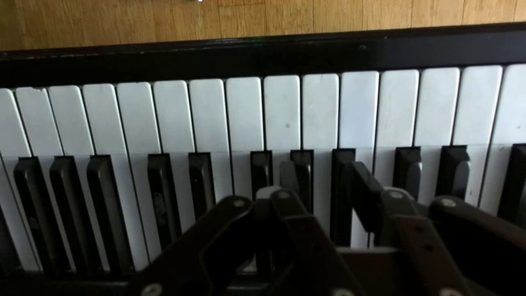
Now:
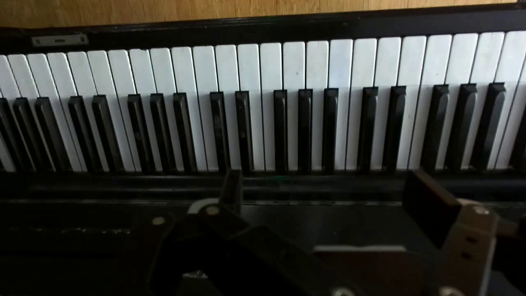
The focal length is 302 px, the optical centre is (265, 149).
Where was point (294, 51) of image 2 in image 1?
[281, 90]
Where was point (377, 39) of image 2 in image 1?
[419, 71]
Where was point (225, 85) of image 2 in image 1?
[172, 144]
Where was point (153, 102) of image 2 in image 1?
[55, 170]
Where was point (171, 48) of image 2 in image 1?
[82, 86]
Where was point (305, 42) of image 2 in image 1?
[299, 77]
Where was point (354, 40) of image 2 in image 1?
[381, 73]
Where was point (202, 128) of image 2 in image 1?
[138, 209]
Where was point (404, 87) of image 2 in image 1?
[464, 147]
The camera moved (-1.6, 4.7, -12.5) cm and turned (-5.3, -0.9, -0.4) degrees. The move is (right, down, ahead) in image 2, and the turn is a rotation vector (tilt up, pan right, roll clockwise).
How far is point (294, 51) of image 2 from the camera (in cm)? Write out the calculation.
In image 1: (281, 90)
Lens distortion: small
Corrected for the turn = (281, 90) rotated by (5.3, 0.9, 0.4) degrees = (287, 60)
Shift in y = 60 - 51 = 9 px, too small to triangulate
Depth ≈ 30.9 cm
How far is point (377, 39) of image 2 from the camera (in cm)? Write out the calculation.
In image 1: (419, 71)
Lens distortion: small
Corrected for the turn = (419, 71) rotated by (5.3, 0.9, 0.4) degrees = (430, 41)
Shift in x = 430 - 377 = 53 px
Pixels from centre = 430 - 265 = 165 px
Depth = (focal length * move right - pixels from centre * move ahead) / shift = (302 * (-1.6) - 165 * (-12.5)) / 53 = (-483.2 - (-2062.5)) / 53 = 1579.3 / 53 = 29.8 cm
